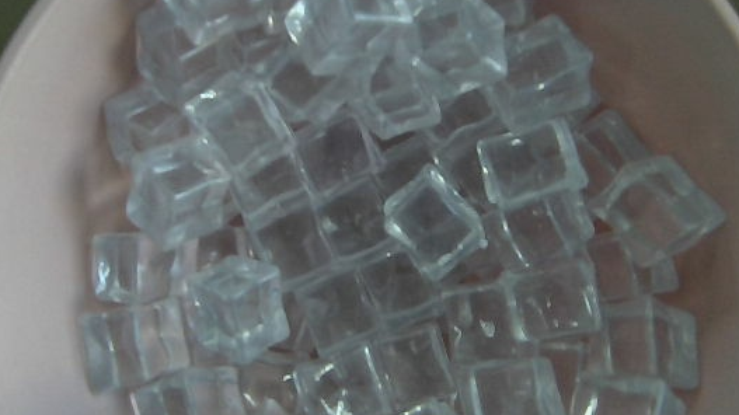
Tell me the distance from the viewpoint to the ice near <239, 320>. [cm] 19.4 centimeters.
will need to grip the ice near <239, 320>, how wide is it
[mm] 28 millimeters.
